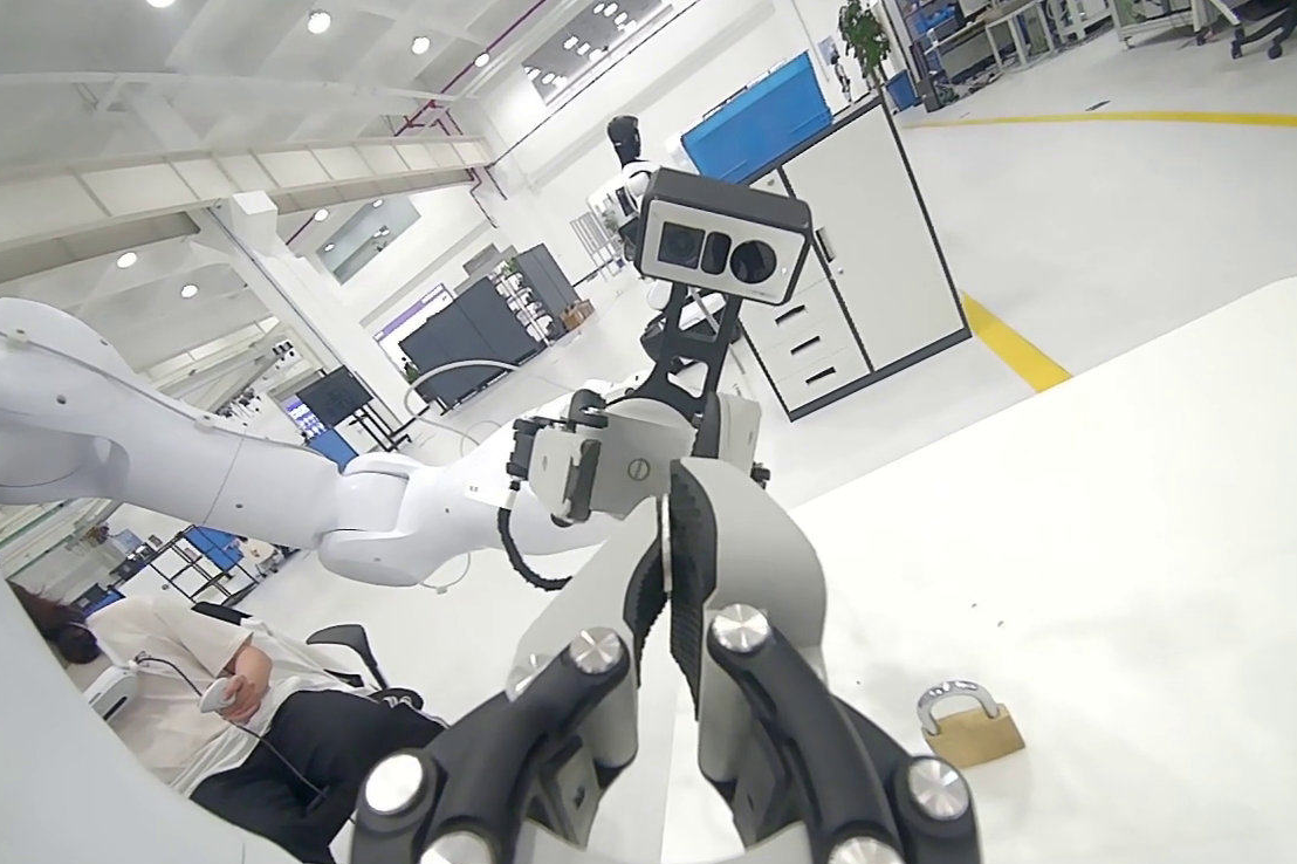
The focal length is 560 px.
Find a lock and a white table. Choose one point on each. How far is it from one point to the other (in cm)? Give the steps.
Lock: at (970, 725), depth ≈ 28.7 cm
White table: at (1181, 564), depth ≈ 30.5 cm
Offset across the image ≈ 15.7 cm
Depth offset = 30.5 - 28.7 = 1.8 cm
Total distance = √(offset across the image² + depth offset²) = √(15.7² + 1.8²) = 15.8 cm
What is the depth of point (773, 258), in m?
0.228
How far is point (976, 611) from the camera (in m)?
0.366
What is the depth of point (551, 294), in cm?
547.9
